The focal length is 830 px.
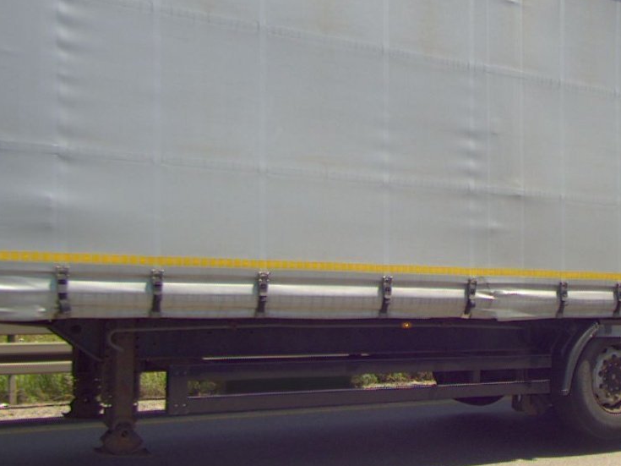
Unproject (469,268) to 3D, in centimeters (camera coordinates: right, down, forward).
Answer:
(121, 26, 623)

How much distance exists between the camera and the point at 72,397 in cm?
528

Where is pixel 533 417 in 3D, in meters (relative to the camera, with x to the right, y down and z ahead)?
(2.27, 1.80, 8.15)

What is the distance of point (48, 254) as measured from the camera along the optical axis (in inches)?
200

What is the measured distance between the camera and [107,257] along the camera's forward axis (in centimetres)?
518

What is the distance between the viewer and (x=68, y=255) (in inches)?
201

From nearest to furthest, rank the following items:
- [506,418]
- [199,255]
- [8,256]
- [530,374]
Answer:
[8,256] → [199,255] → [506,418] → [530,374]

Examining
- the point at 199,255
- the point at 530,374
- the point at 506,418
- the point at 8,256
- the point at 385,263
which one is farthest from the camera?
the point at 530,374

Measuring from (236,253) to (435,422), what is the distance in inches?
129

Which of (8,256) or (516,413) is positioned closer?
(8,256)

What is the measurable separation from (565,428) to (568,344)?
0.78m

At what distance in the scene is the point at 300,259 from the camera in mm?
5667

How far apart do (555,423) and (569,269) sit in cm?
198

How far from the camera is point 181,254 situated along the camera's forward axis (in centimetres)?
535

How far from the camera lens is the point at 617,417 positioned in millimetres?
8112

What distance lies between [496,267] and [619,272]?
4.29 ft

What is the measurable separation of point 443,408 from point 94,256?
4.75 metres

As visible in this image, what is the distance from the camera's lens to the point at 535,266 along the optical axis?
6.44 metres

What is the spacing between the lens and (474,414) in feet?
27.7

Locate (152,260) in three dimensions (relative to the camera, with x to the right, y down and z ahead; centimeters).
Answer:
(-96, 17, 538)

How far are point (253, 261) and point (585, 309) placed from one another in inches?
113

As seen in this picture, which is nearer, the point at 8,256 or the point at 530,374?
the point at 8,256

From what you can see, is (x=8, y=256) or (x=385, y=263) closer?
(x=8, y=256)
